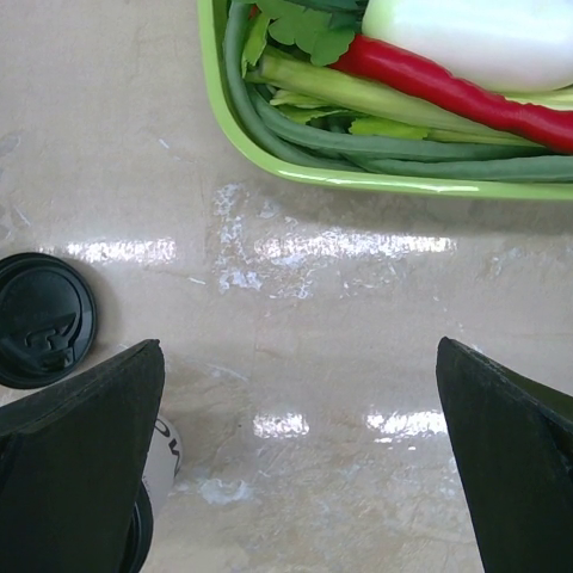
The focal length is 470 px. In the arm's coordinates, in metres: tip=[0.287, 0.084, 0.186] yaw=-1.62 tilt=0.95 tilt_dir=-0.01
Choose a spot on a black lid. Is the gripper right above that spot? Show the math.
Black lid: pixel (29, 309)
Spot straight below the gripper: (315, 338)
Gap right in the picture ≈ -0.200 m
Gap up in the picture ≈ 0.019 m
Picture right, in the arm's axes = (cos(yaw), sin(yaw)) = (cos(-1.62), sin(-1.62)) = (-0.049, -0.999)
Picture up, in the arm's axes = (-sin(yaw), cos(yaw)) = (0.999, -0.049)
Move = gap right × picture right + gap up × picture up = -0.200 × (-0.049, -0.999) + 0.019 × (0.999, -0.049) = (0.029, 0.199) m
Target = tip + move = (0.287, 0.084) + (0.029, 0.199) = (0.316, 0.283) m
Distance to move = √(0.029² + 0.199²) = 0.201 m
Lined up (within 0.02 m)? 0.201 ≥ 0.02, so no
